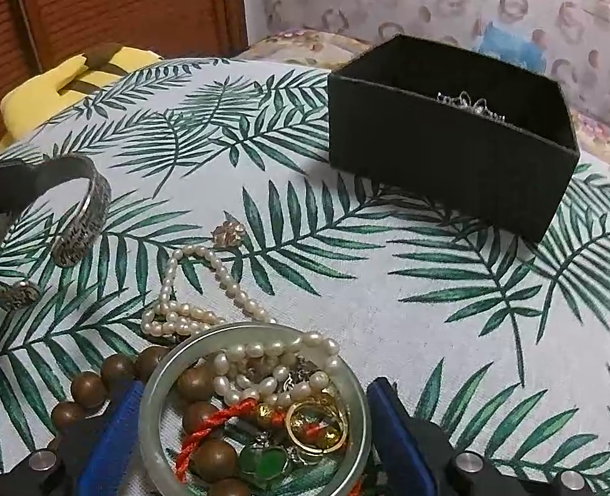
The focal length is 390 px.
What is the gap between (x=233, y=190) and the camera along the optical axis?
0.208 m

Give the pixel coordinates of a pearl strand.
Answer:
[220,303]

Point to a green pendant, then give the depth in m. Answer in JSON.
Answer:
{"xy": [264, 461], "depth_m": 0.101}

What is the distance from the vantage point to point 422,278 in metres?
0.163

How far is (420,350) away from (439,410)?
25 millimetres

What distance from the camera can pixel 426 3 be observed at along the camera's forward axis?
5.372 feet

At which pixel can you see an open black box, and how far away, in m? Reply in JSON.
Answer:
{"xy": [452, 158], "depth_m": 0.176}

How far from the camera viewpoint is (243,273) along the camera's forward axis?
16.6cm

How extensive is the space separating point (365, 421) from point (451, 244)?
104mm

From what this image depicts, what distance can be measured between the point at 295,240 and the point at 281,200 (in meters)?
0.032

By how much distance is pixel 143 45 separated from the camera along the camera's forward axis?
93.3 cm

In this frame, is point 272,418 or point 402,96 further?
point 402,96

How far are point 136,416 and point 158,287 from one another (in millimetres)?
73

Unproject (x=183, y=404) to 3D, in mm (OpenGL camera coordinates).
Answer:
(-40, -53, -117)

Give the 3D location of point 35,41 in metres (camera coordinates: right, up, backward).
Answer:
(-0.583, 0.496, -0.621)

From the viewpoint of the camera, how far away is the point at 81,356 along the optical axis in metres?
0.134

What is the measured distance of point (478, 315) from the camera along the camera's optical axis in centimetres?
14.9

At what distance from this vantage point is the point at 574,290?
157 millimetres

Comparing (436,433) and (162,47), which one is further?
(162,47)

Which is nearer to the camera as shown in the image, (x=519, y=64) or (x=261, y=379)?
(x=261, y=379)
